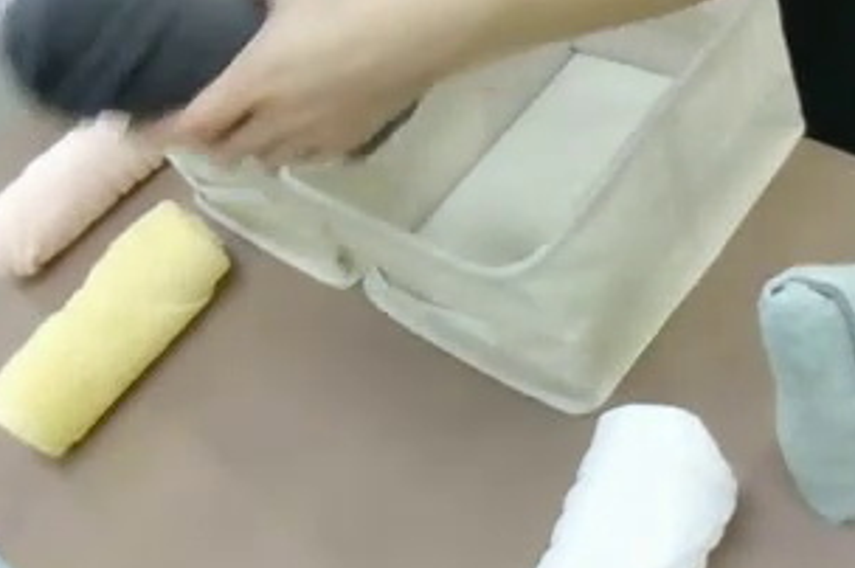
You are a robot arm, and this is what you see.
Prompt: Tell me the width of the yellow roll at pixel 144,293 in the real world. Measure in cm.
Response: 7.9

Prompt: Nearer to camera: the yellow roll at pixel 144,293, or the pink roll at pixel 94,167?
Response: yellow roll

